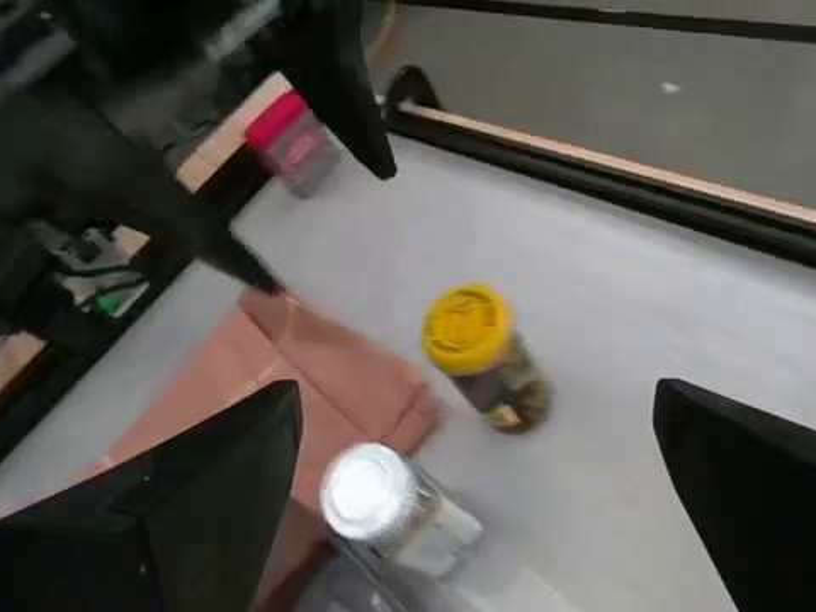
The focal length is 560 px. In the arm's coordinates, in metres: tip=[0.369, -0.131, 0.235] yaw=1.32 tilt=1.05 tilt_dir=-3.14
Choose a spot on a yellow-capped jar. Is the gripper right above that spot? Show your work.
Yellow-capped jar: pixel (473, 342)
Where the gripper would land: (632, 596)
Gap right in the picture ≈ -0.044 m
Gap up in the picture ≈ 0.103 m
Picture right, in the arm's axes = (cos(yaw), sin(yaw)) = (cos(1.32), sin(1.32)) = (0.248, 0.969)
Picture up, in the arm's axes = (-sin(yaw), cos(yaw)) = (-0.969, 0.248)
Move = gap right × picture right + gap up × picture up = -0.044 × (0.248, 0.969) + 0.103 × (-0.969, 0.248) = (-0.111, -0.017) m
New position = tip + move = (0.369, -0.131) + (-0.111, -0.017) = (0.258, -0.148) m
Length of the move = √((-0.111)² + (-0.017)²) = 0.112 m
Lined up (within 0.02 m)? 0.112 ≥ 0.02, so no
